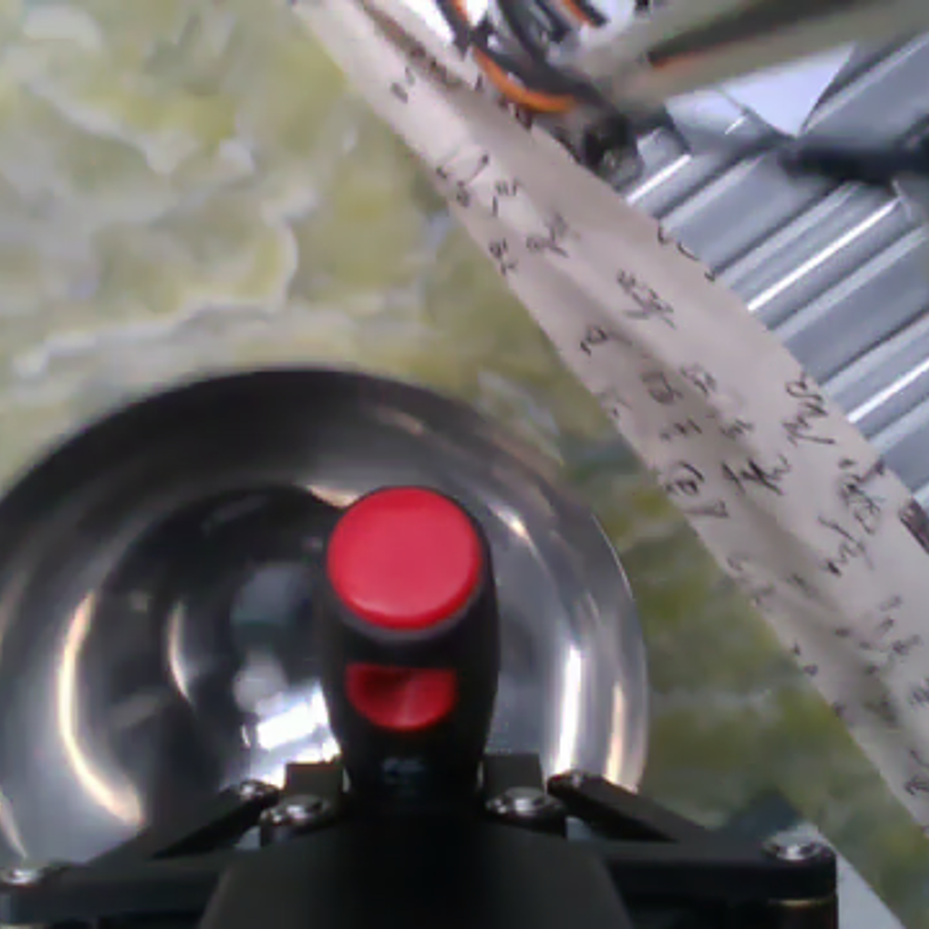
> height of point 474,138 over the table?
Its height is 2.7 centimeters.
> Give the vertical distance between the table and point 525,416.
Its height is 0.0 centimeters.
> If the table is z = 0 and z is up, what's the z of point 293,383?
Its height is 11.3 centimeters.
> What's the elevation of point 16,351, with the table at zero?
It's 0.0 centimeters up.
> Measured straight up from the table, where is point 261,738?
Its height is 1.7 centimeters.
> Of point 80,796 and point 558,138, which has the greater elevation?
It's point 80,796.
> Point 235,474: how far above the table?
Its height is 7.9 centimeters.
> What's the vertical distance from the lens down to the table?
It's 55.0 centimeters up.
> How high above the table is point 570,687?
It's 8.6 centimeters up.
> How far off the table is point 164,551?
Its height is 5.8 centimeters.
